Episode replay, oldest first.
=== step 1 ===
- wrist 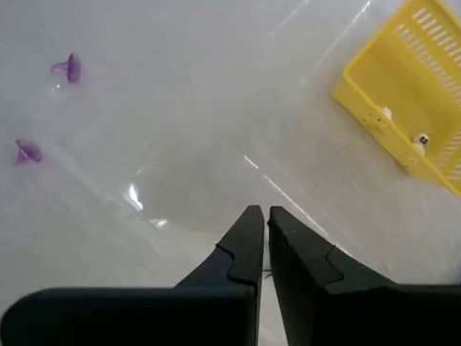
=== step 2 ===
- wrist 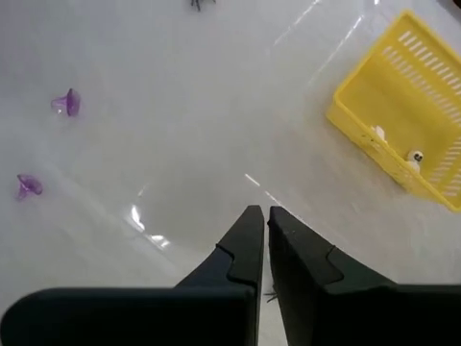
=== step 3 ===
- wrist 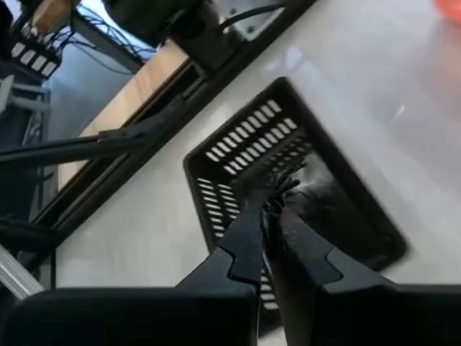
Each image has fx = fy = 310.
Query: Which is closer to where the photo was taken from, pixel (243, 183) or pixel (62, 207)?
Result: pixel (243, 183)
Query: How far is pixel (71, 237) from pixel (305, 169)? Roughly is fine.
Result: 0.36 m
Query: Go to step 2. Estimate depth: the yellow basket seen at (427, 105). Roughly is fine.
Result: 0.32 m
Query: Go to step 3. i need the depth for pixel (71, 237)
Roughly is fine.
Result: 0.45 m
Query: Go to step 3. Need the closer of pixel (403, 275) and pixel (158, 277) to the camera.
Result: pixel (403, 275)
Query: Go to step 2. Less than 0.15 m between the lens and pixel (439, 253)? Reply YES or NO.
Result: NO
